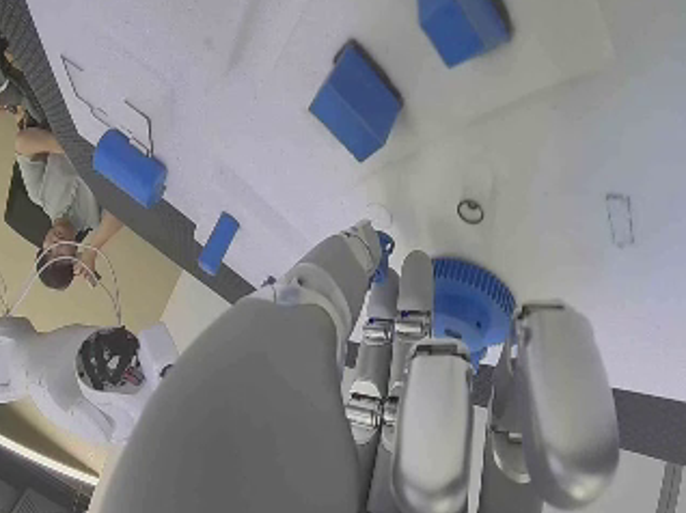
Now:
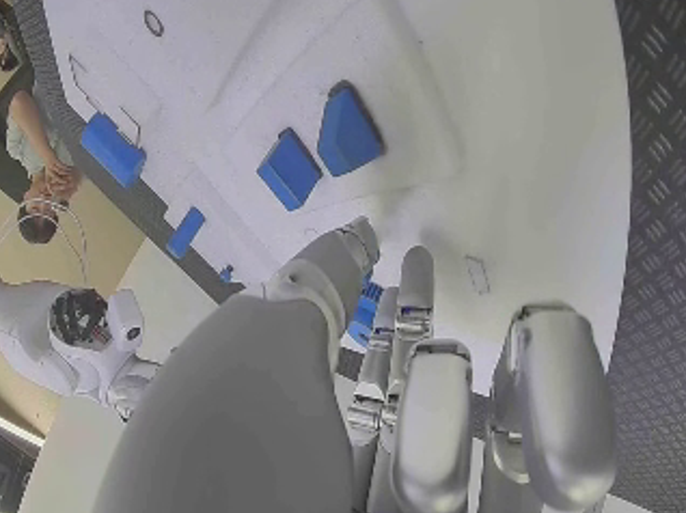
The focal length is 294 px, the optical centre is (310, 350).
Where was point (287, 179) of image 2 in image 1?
[360, 107]
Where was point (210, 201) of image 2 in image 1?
[242, 201]
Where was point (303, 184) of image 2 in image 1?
[380, 115]
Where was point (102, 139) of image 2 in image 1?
[115, 157]
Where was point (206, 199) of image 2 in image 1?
[237, 199]
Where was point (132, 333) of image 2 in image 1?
[166, 370]
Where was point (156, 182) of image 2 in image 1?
[180, 198]
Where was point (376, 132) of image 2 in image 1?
[497, 3]
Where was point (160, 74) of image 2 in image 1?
[165, 40]
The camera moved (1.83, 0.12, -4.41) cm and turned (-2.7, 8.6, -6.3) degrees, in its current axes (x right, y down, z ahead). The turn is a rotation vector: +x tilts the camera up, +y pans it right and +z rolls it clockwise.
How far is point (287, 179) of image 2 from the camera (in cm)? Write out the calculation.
Same point in image 1: (360, 107)
Lens distortion: too large to triangulate
Depth ~ 11.0 cm
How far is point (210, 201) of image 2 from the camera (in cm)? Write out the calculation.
Same point in image 1: (242, 201)
Lens distortion: too large to triangulate
Depth ~ 20.8 cm
